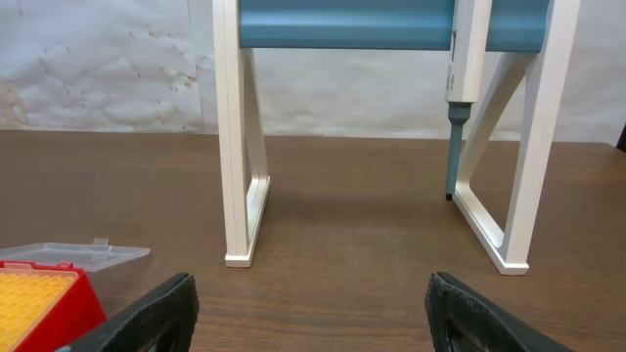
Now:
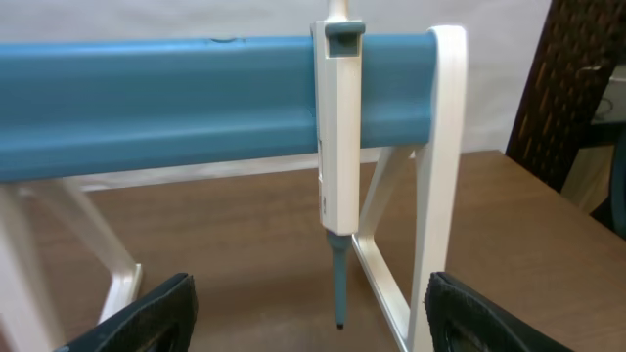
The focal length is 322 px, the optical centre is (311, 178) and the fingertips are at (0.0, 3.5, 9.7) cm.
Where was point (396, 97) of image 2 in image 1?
[518, 9]
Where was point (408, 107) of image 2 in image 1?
[527, 18]
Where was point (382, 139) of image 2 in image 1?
[503, 44]
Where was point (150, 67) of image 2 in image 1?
out of view
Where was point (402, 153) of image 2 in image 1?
[513, 76]
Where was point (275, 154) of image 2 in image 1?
[413, 47]
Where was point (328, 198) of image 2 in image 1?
[456, 75]
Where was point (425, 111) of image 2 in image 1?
[541, 24]
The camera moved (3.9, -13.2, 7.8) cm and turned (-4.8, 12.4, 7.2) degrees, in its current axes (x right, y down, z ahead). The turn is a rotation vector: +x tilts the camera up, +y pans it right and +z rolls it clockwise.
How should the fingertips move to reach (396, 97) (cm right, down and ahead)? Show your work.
In image 1: (518, 9)
Lens distortion: small
With the camera's turn undone = (518, 9) rotated by (4.8, -12.4, -7.2) degrees = (416, -27)
Parallax in y = -27 - 97 = -124 px
Pixels from centre = -27 - 178 = -205 px
Depth = (focal length · move down - pixels from centre · move ahead) / parallax = (322 · (-13.2) - (-205) · 7.8) / (-124) = (-4250.4 - (-1599)) / (-124) = -2651.4 / (-124) = 21.4 cm
Right of the camera = (x - centre x) · depth / focal length = (396 - 311) · 21.4 / 322 = 5.6 cm
Down from the camera = (y - centre y) · depth / focal length = (97 - 178) · 21.4 / 322 = -5.4 cm
From the fingertips = (right, down, depth) - fingertips = (5.6, -5.4, 21.4) - (0.0, 3.5, 9.7) = (5.6, -8.9, 11.7) cm
Between the fingers? no
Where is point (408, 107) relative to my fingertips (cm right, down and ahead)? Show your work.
In image 1: (527, 18)
Lens distortion: small
With the camera's turn undone = (527, 18) rotated by (4.8, -12.4, -7.2) degrees = (424, -18)
Parallax in y = -18 - 107 = -125 px
Pixels from centre = -18 - 178 = -196 px
Depth = (focal length · move down - pixels from centre · move ahead) / parallax = (322 · (-13.2) - (-196) · 7.8) / (-125) = (-4250.4 - (-1528.8)) / (-125) = -2721.6 / (-125) = 21.8 cm
Right of the camera = (x - centre x) · depth / focal length = (408 - 311) · 21.8 / 322 = 6.6 cm
Down from the camera = (y - centre y) · depth / focal length = (107 - 178) · 21.8 / 322 = -4.8 cm
From the fingertips = (right, down, depth) - fingertips = (6.6, -4.8, 21.8) - (0.0, 3.5, 9.7) = (6.6, -8.3, 12.1) cm
Between the fingers? no
